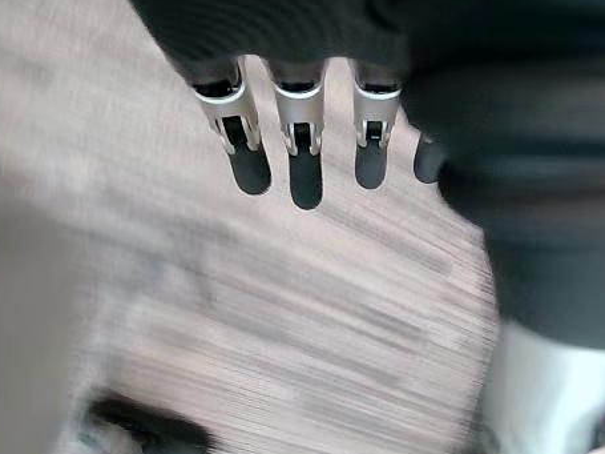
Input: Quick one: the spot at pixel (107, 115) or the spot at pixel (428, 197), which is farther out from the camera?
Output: The spot at pixel (428, 197) is further.
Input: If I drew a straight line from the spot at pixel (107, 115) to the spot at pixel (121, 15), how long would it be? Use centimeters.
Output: Best guess: 12.2cm.
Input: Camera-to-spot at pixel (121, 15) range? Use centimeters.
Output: 51.7cm or so.
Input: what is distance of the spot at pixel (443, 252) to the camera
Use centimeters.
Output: Depth: 65.2cm.
